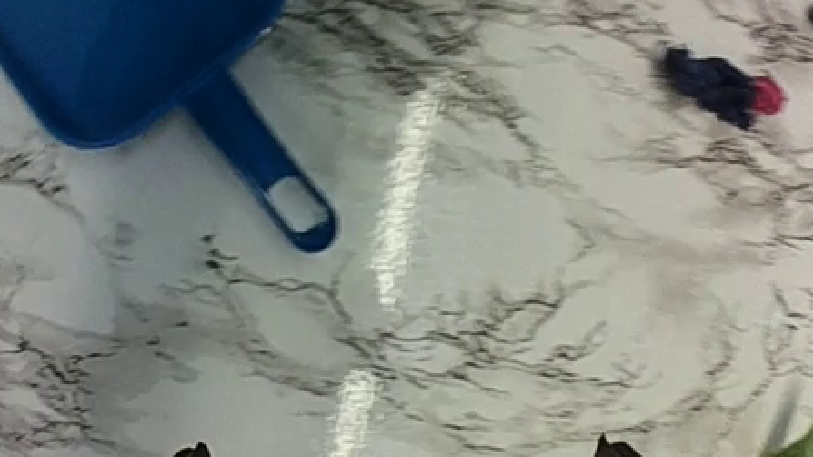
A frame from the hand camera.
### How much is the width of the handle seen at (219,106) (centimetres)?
1.9 cm

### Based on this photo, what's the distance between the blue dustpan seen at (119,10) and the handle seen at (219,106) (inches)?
2.4 in

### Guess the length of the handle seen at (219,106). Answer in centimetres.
7.7 cm

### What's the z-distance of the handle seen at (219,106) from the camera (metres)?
0.224 m

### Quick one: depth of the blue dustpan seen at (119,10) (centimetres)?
22.6 cm

